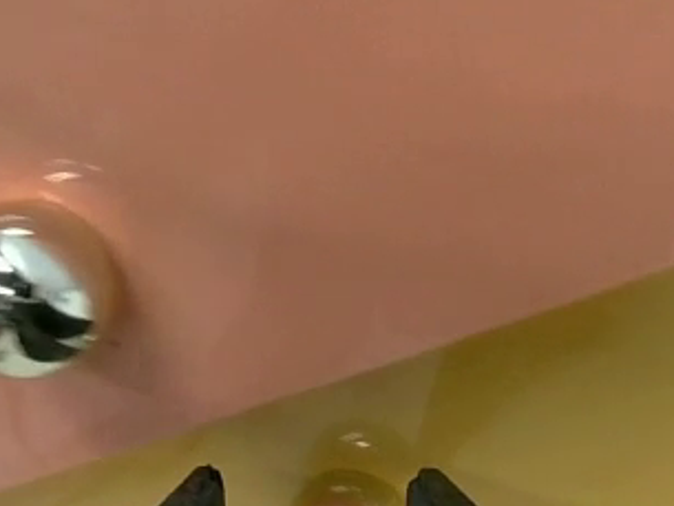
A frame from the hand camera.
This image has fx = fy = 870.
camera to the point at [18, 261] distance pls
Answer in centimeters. 10.7 centimeters
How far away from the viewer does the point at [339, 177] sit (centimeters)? 10.6 centimeters
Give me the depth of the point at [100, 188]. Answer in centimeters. 11.2 centimeters
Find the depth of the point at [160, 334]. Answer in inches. 4.9 inches
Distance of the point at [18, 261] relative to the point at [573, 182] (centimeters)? 6.7 centimeters
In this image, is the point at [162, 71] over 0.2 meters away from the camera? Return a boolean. false
